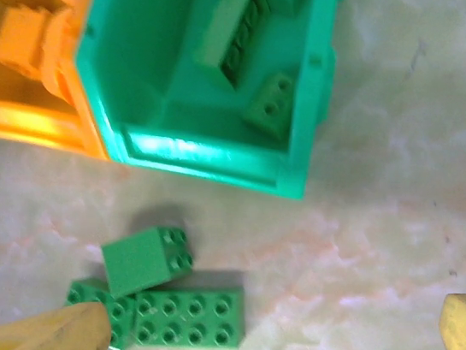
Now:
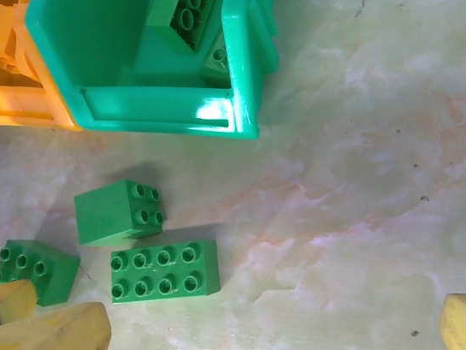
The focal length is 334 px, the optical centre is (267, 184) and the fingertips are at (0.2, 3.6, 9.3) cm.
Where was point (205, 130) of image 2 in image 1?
[251, 186]
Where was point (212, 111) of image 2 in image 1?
[261, 169]
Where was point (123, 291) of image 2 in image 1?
[149, 335]
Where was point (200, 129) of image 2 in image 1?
[246, 184]
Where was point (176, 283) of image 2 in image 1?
[206, 334]
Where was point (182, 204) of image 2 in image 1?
[211, 247]
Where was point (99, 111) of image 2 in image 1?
[137, 150]
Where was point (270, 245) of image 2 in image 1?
[298, 299]
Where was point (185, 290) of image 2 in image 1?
[215, 342]
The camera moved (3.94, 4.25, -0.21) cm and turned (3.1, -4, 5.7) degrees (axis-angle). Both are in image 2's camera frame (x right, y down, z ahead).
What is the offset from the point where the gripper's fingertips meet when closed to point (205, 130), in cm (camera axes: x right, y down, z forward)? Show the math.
Same point in image 1: (251, 186)
Lens distortion: small
With the camera's turn undone = (251, 186) rotated by (-3.1, 4, -5.7) degrees = (275, 204)
Shift in y = 204 - 130 = 74 px
Pixels from centre = 204 - 184 = 20 px
Depth = (focal length * move down - pixels from centre * move ahead) / shift = (334 * 4.25 - 20 * (-0.21)) / 74 = (1419.5 - (-4.2)) / 74 = 1423.7 / 74 = 19.2 cm
Right of the camera = (x - centre x) * depth / focal length = (205 - 267) * 19.2 / 334 = -3.6 cm
Down from the camera = (y - centre y) * depth / focal length = (130 - 184) * 19.2 / 334 = -3.1 cm
Offset = (right, down, depth) - fingertips = (-3.6, -3.1, 19.2) - (0.2, 3.6, 9.3) = (-3.8, -6.7, 9.9) cm
Between the fingers? no
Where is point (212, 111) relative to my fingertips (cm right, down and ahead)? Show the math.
Same point in image 1: (261, 169)
Lens distortion: small
With the camera's turn undone = (261, 169) rotated by (-3.1, 4, -5.7) degrees = (284, 187)
Shift in y = 187 - 111 = 76 px
Pixels from centre = 187 - 184 = 3 px
Depth = (focal length * move down - pixels from centre * move ahead) / shift = (334 * 4.25 - 3 * (-0.21)) / 76 = (1419.5 - (-0.63)) / 76 = 1420.13 / 76 = 18.7 cm
Right of the camera = (x - centre x) * depth / focal length = (212 - 267) * 18.7 / 334 = -3.1 cm
Down from the camera = (y - centre y) * depth / focal length = (111 - 184) * 18.7 / 334 = -4.1 cm
Offset = (right, down, depth) - fingertips = (-3.1, -4.1, 18.7) - (0.2, 3.6, 9.3) = (-3.3, -7.7, 9.4) cm
Between the fingers? no
